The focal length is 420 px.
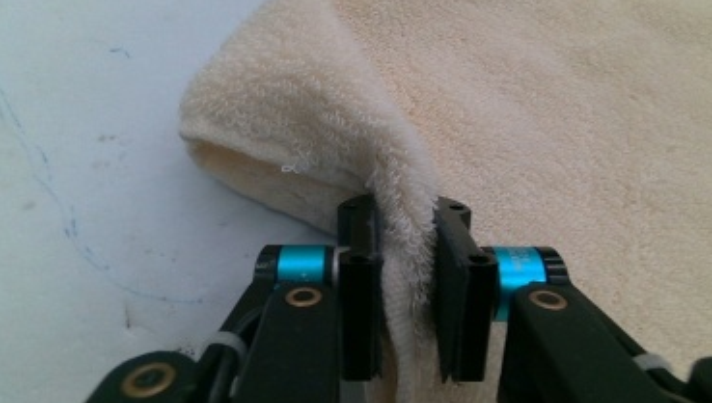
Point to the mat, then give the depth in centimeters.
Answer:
(66, 174), 11.3 centimeters

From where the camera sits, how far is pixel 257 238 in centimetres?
10.8

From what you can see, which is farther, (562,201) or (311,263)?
(562,201)

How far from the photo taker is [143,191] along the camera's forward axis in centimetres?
11.3

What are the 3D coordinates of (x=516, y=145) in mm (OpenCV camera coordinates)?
(52, -18, 136)

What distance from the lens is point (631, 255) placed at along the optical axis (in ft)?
0.404

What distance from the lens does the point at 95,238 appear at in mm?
106

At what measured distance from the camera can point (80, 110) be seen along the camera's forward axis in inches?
4.86

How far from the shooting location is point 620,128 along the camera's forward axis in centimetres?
14.6

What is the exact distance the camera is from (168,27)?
144mm

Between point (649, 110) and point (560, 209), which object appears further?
point (649, 110)

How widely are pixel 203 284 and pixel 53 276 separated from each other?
1.38 inches

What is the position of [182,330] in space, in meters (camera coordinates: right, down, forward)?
(-0.041, 0.030, 0.097)

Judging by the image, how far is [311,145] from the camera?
0.093 m

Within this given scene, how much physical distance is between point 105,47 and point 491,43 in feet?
0.433

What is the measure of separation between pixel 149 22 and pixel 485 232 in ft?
0.427

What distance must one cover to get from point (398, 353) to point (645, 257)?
0.092 metres

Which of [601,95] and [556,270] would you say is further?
[601,95]
